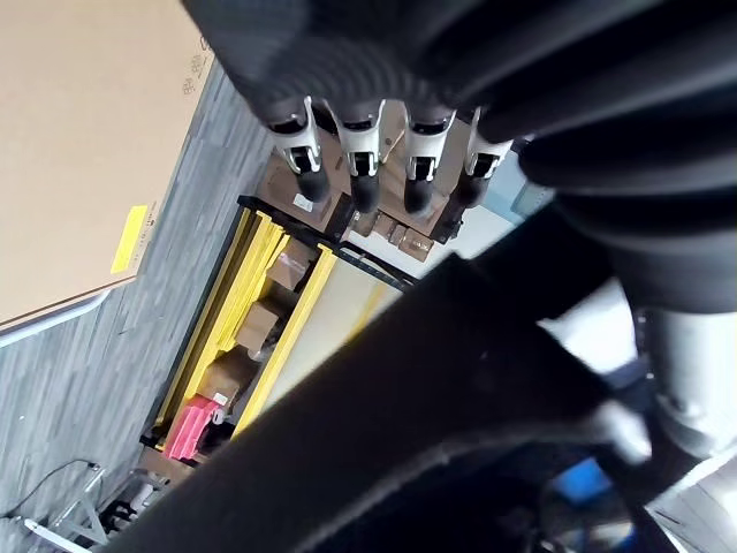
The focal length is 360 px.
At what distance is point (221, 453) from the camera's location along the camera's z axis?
4.83 inches

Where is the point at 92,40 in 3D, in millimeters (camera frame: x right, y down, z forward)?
(-251, -227, 312)

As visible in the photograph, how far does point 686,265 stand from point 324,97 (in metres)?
0.104

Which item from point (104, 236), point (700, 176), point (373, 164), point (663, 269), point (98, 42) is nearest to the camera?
point (700, 176)

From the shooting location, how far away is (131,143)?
426mm

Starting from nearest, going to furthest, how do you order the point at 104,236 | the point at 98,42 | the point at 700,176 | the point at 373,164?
the point at 700,176 → the point at 373,164 → the point at 98,42 → the point at 104,236

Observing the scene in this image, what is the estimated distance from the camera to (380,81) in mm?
76

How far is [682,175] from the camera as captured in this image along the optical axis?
7.0cm

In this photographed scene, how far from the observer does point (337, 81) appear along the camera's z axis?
0.078 meters

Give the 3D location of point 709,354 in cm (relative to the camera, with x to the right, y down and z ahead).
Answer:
(9.8, 1.7, 10.4)

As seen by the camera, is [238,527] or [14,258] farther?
[14,258]

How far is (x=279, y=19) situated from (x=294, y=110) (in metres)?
0.044

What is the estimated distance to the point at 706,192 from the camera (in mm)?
76

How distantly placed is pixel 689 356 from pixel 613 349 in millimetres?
47

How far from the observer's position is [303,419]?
0.118m

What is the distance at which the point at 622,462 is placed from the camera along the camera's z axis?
5.73 inches

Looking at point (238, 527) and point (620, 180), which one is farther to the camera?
point (238, 527)

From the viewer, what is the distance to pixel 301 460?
117 millimetres

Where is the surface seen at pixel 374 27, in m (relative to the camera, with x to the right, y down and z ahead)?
(0.000, -0.045, 0.060)

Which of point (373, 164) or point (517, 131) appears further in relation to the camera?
point (373, 164)

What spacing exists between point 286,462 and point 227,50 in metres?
0.112

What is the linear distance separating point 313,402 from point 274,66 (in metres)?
0.095

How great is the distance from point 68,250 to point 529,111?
0.522 meters
